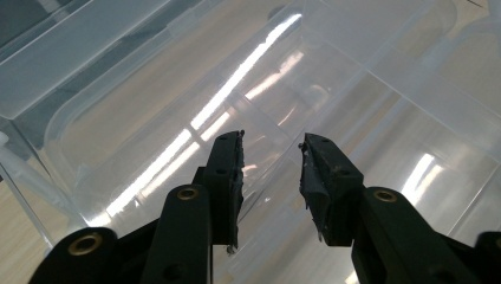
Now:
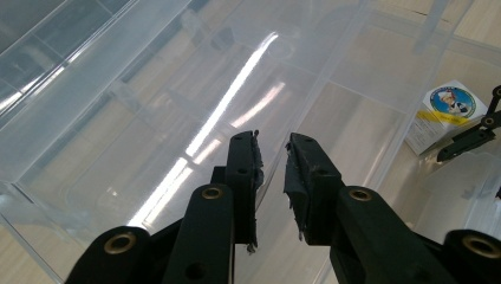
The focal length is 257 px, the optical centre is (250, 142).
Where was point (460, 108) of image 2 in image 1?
out of view
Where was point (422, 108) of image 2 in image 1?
out of view
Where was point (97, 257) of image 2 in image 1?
on the gripper
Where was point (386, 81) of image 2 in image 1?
[487, 114]
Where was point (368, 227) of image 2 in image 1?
on the gripper
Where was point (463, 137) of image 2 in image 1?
moved
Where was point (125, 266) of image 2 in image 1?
on the gripper
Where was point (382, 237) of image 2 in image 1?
on the gripper
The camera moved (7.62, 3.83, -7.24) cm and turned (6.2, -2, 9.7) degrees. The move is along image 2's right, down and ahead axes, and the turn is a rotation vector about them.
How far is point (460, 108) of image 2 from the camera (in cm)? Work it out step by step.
Match in image 1: out of view, so can't triangulate
Depth by eye ~ 24.1 cm
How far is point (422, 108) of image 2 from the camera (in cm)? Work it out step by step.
Match in image 1: out of view, so can't triangulate
Depth by eye ~ 25.3 cm
